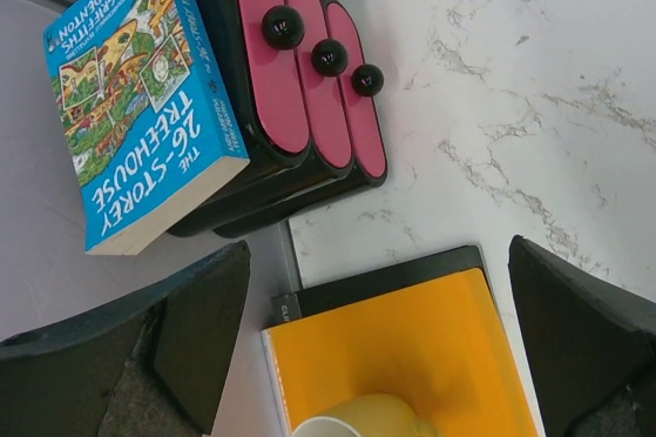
- lateral delta fingertips to the blue paperback book located at (149,126)
[A] left 5.9 inches
[B] right 5.9 inches
- [A]
- Fingertips to the pale yellow mug located at (371,432): how far?
[A] 17.6 inches
[B] 9.1 inches
[C] 33.8 inches
- [B]
- Find the depth of the blue paperback book located at (149,126).
[A] 4.5 inches
[B] 11.7 inches
[C] 18.8 inches
[D] 7.3 inches
- [B]
